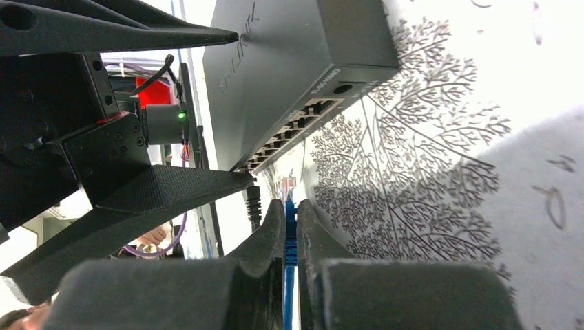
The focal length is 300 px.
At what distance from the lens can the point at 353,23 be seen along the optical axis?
0.283 ft

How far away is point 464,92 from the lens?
2.88 inches

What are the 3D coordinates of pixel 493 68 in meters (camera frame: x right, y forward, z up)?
(0.045, 0.066, 0.023)

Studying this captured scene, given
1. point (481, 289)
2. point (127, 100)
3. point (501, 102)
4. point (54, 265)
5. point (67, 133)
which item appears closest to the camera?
point (481, 289)

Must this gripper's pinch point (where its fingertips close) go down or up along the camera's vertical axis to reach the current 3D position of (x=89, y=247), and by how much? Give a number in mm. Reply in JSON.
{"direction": "down", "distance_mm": 21}

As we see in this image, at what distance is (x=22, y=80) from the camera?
0.131 metres

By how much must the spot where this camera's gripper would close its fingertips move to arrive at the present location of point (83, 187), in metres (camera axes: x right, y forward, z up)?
(-0.115, 0.012, 0.008)

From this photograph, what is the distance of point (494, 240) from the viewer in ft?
0.229

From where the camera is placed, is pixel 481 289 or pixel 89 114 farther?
pixel 89 114

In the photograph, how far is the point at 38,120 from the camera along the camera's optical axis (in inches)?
5.48

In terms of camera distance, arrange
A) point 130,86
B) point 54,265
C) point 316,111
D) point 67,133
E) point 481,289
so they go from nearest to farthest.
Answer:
point 481,289
point 316,111
point 54,265
point 67,133
point 130,86

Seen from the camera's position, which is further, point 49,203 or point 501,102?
point 49,203

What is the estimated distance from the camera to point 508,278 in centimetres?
6.8

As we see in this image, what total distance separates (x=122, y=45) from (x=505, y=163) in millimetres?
139

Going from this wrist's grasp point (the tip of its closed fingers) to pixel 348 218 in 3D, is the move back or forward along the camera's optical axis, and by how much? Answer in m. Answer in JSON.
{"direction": "back", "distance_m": 0.027}

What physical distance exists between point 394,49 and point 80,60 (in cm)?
16.4

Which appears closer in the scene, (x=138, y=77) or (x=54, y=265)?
(x=54, y=265)

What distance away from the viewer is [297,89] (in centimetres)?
9.8

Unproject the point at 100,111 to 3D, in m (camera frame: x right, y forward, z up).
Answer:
(-0.115, 0.174, 0.034)

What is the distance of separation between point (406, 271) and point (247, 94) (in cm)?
12.6

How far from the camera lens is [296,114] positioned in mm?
110

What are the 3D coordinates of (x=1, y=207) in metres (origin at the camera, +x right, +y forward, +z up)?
(-0.140, 0.141, -0.019)

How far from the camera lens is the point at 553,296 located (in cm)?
6.0

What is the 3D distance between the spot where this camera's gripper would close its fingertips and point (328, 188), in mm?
24

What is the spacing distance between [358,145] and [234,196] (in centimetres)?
19.6

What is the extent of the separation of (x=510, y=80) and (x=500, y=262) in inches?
1.63

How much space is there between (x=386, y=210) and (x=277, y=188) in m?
0.095
